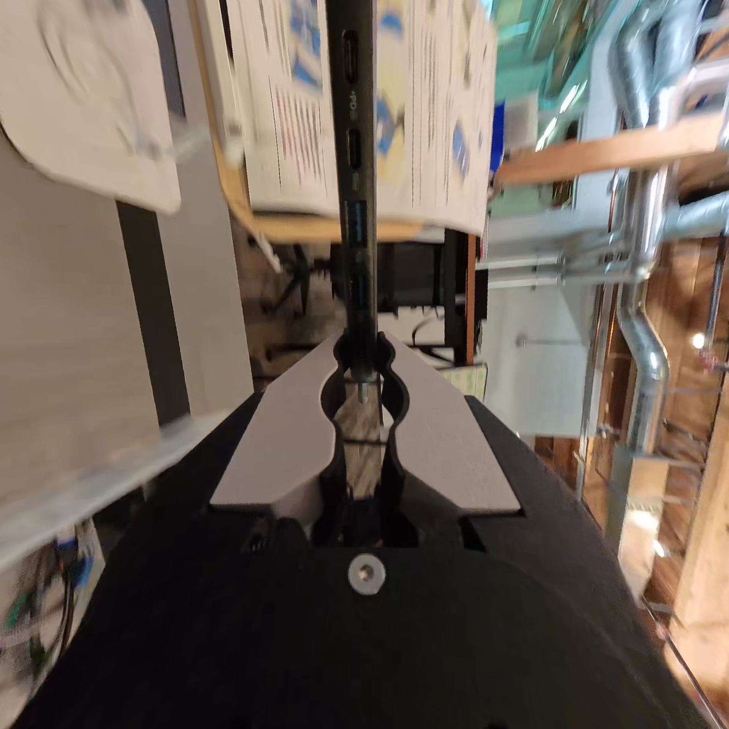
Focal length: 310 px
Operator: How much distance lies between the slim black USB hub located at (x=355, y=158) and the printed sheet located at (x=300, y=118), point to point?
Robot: Approximately 0.25 m
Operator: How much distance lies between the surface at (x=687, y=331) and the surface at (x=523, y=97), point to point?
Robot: Approximately 3.36 m
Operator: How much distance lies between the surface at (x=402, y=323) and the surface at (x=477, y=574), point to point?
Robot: Approximately 4.02 m
